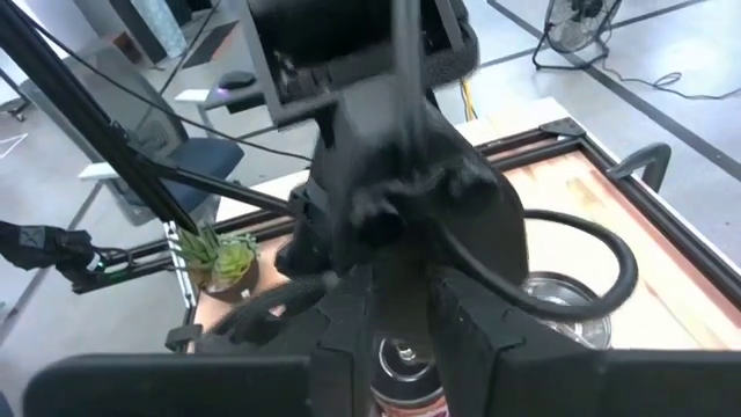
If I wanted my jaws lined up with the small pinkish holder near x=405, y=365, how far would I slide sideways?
1.6 cm to the right

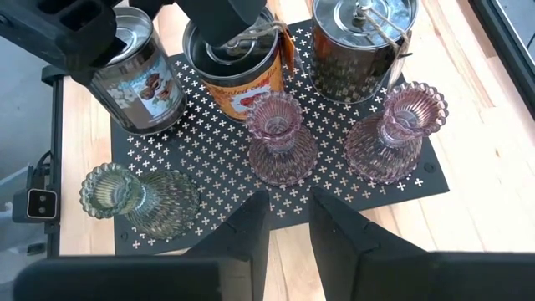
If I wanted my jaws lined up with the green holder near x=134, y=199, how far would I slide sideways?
10.7 cm to the left

